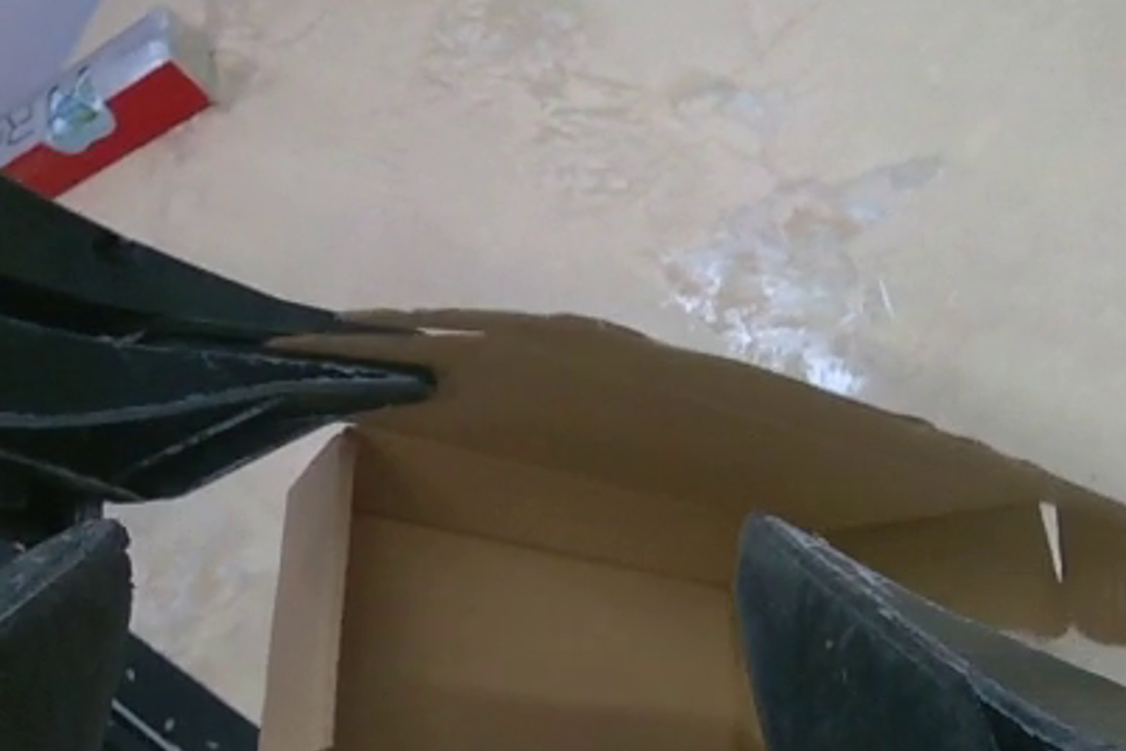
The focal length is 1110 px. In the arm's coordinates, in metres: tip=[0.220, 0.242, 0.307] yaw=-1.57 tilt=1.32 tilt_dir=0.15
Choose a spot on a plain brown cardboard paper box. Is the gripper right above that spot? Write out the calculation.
Plain brown cardboard paper box: at (505, 629)
Going straight down, the gripper lands at: (864, 742)
Error right in the image ≈ -0.087 m
Error up in the image ≈ 0.031 m
Image right, in the arm's axes = (cos(yaw), sin(yaw)) = (cos(-1.57), sin(-1.57)) = (0.001, -1.000)
Image up, in the arm's axes = (-sin(yaw), cos(yaw)) = (1.000, 0.001)
Move = error right × image right + error up × image up = -0.087 × (0.001, -1.000) + 0.031 × (1.000, 0.001) = (0.031, 0.087) m
New position = tip + move = (0.220, 0.242) + (0.031, 0.087) = (0.251, 0.329) m
Length of the move = √(0.031² + 0.087²) = 0.092 m
Lined up (within 0.02 m)? 0.092 ≥ 0.02, so no
